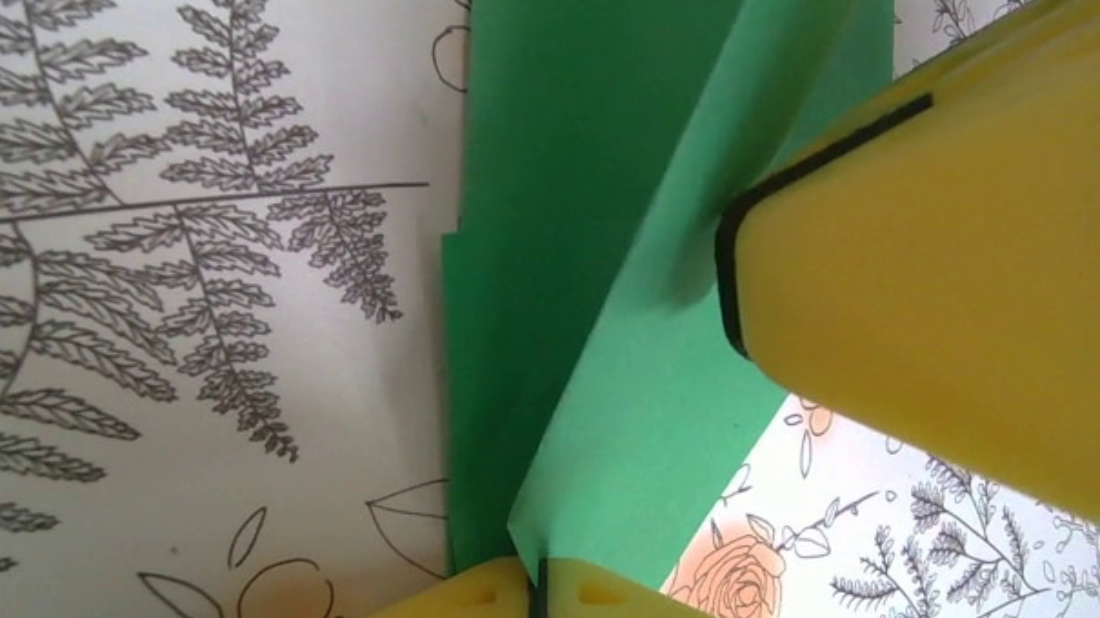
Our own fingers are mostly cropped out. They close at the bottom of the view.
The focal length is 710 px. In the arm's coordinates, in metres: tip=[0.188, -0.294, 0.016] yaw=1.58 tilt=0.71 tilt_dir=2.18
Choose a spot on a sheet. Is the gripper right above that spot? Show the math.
Sheet: pixel (610, 169)
Going straight down, the gripper lands at: (520, 582)
Error right in the image: about 0.010 m
Error up in the image: about 0.055 m
Image right, in the arm's axes = (cos(yaw), sin(yaw)) = (cos(1.58), sin(1.58)) = (-0.009, 1.000)
Image up, in the arm's axes = (-sin(yaw), cos(yaw)) = (-1.000, -0.009)
Move = error right * image right + error up * image up = 0.010 * (-0.009, 1.000) + 0.055 * (-1.000, -0.009) = (-0.055, 0.010) m
Target = tip + move = (0.188, -0.294) + (-0.055, 0.010) = (0.133, -0.284) m
Length of the move = sqrt((-0.055)^2 + 0.010^2) = 0.056 m
Lined up (within 0.02 m)? 0.056 >= 0.02, so no
